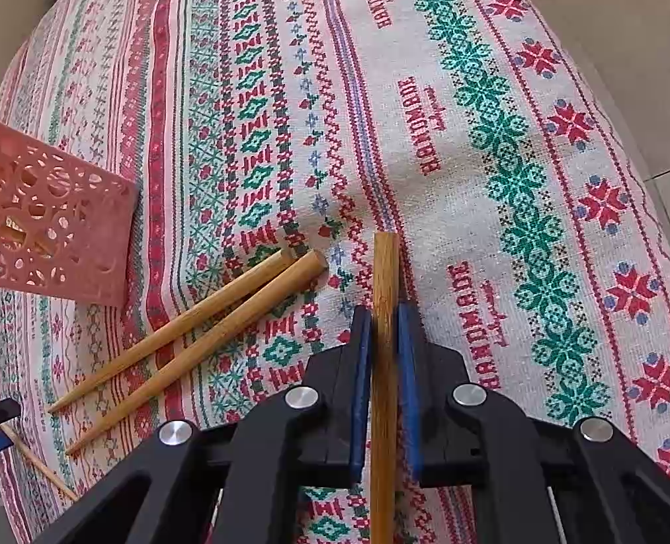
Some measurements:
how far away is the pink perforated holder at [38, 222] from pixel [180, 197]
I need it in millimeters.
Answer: 72
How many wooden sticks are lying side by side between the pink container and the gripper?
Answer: Two sticks
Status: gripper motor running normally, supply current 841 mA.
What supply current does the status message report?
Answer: 841 mA
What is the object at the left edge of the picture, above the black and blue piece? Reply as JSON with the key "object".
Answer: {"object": "pink perforated container"}
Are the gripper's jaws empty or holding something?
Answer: The jaws are closed around a wooden stick.
